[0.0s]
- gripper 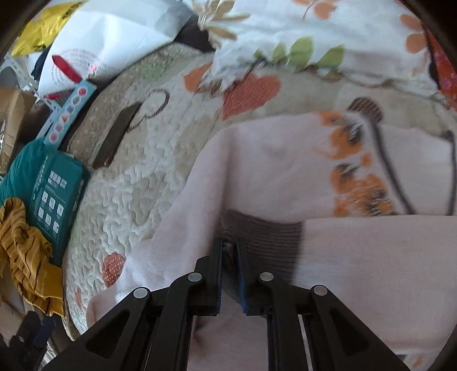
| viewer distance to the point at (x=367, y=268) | 0.10 m |
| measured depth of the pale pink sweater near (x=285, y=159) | 0.15 m |
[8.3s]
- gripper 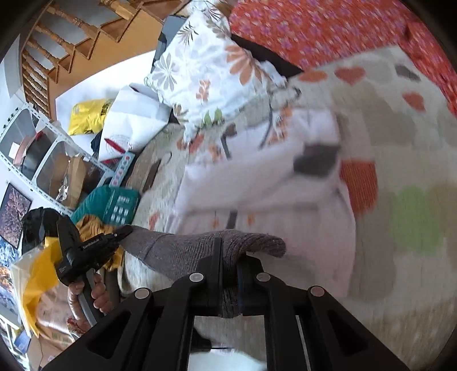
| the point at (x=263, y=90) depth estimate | 0.46 m |
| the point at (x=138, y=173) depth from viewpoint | 0.78 m |
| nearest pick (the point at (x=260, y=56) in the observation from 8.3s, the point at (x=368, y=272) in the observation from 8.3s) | The point at (x=368, y=272) in the observation from 8.3s |
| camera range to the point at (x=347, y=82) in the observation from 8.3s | 0.27 m |
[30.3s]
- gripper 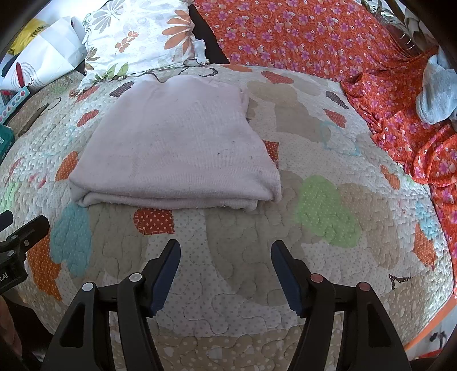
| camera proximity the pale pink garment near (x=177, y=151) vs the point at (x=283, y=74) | The pale pink garment near (x=177, y=151) |
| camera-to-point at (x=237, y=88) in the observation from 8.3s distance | 0.46 m |
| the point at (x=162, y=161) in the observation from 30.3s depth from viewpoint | 0.15 m |
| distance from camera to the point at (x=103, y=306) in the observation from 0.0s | 0.15 m |
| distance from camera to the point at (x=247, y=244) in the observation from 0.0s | 0.13 m |
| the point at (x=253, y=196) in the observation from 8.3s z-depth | 0.32 m |
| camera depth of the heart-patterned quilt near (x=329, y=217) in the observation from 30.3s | 0.17 m |
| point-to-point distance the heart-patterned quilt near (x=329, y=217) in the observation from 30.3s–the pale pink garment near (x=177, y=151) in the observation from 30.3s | 0.17 m |
